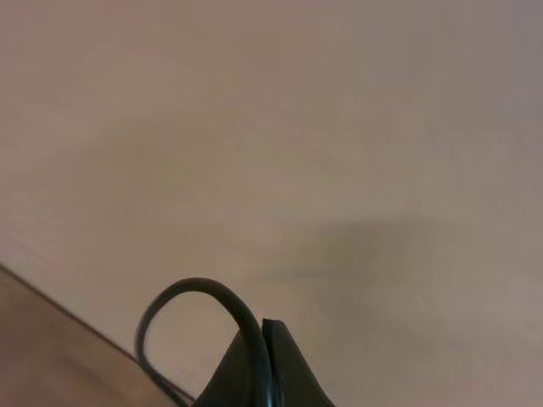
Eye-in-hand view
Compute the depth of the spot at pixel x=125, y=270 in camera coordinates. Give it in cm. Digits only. 32.7
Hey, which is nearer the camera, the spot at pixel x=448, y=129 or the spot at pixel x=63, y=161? spot at pixel x=448, y=129
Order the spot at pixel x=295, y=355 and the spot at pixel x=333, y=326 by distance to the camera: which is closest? spot at pixel x=295, y=355
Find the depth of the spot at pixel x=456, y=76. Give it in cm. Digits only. 16.4
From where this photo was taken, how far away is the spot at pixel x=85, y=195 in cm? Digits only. 30.3
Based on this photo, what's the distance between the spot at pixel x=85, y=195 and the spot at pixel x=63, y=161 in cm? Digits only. 3.2
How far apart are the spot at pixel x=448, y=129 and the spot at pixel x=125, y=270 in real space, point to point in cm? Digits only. 28.1
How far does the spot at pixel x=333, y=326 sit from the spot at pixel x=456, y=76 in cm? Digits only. 17.1
